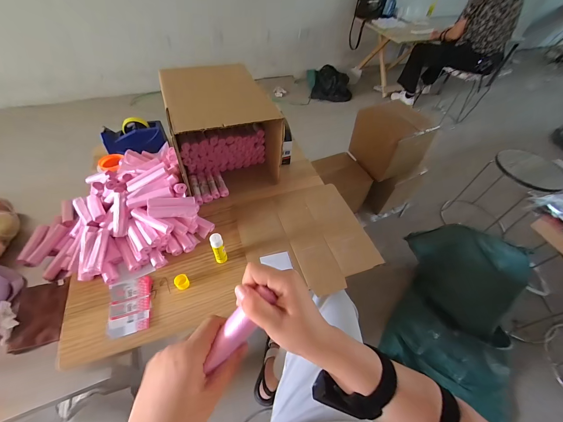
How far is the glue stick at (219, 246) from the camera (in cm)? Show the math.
Edges: (213, 233), (223, 263)
Real span ~ 8.0 cm
Span in pixels = sqrt((223 - 213)**2 + (263 - 233)**2) = 32 px
Focal length ~ 240 px
Depth = focal length * real span / span in pixels = 240 * 8.0 / 32 = 60.0 cm
